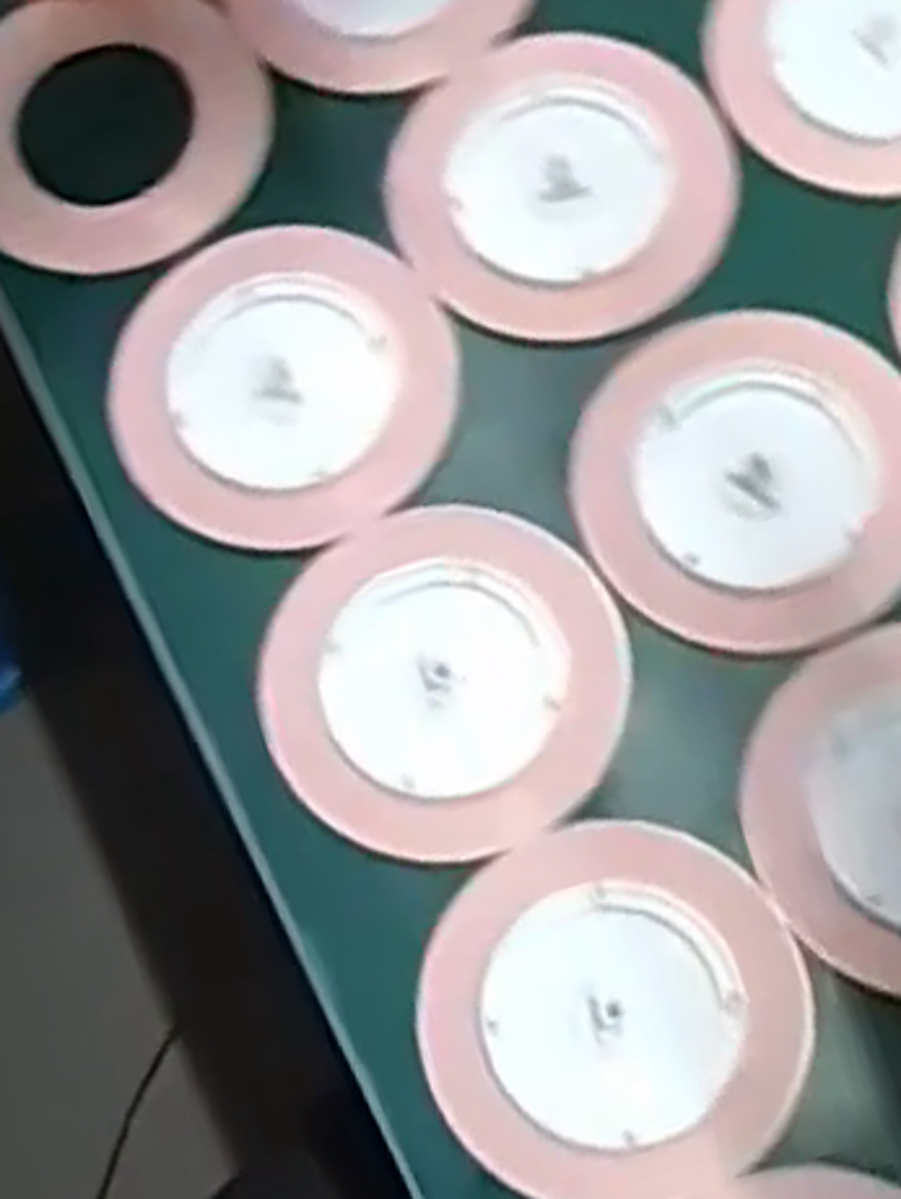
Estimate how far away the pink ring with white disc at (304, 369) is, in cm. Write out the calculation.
Opposite edges: (106, 388), (461, 388)
Physical span ≈ 10.6 cm
Span in the image = 461 − 106 = 355 px
Focal length ≈ 1730 px
Depth = focal length × physical span ÷ span in the image = 1730 × 10.6 ÷ 355 = 51.7 cm
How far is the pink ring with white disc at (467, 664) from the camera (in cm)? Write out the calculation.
Opposite edges: (256, 685), (633, 685)
Physical span ≈ 10.7 cm
Span in the image = 633 − 256 = 377 px
Depth = focal length × physical span ÷ span in the image = 1730 × 10.7 ÷ 377 = 49.1 cm
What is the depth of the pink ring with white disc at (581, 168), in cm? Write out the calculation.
Opposite edges: (382, 187), (739, 187)
Physical span ≈ 10.8 cm
Span in the image = 739 − 382 = 357 px
Depth = focal length × physical span ÷ span in the image = 1730 × 10.8 ÷ 357 = 52.3 cm
